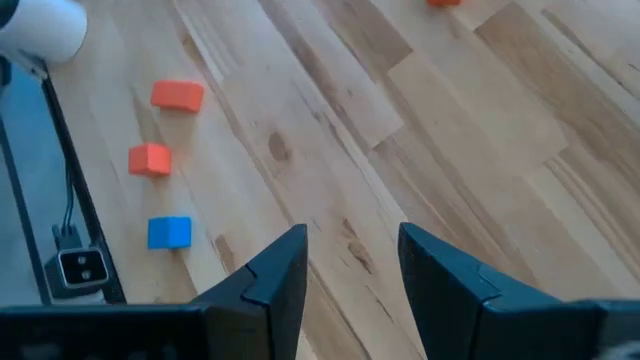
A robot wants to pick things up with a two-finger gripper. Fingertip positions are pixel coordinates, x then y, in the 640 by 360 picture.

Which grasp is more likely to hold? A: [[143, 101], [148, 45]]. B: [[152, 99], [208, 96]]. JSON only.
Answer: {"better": "B", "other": "misses"}

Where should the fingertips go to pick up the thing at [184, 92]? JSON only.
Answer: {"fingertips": [[173, 118], [183, 76]]}

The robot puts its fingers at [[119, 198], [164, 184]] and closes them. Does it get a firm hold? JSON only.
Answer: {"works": false, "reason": "slips"}

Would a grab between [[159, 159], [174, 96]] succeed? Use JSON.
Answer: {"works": false, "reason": "finger_hits_object"}

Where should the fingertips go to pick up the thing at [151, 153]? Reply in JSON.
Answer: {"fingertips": [[153, 197], [165, 129]]}

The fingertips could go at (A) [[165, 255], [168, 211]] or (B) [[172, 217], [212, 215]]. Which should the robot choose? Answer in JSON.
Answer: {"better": "A", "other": "finger_hits_object"}

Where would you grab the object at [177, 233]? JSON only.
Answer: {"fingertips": [[164, 257], [182, 206]]}

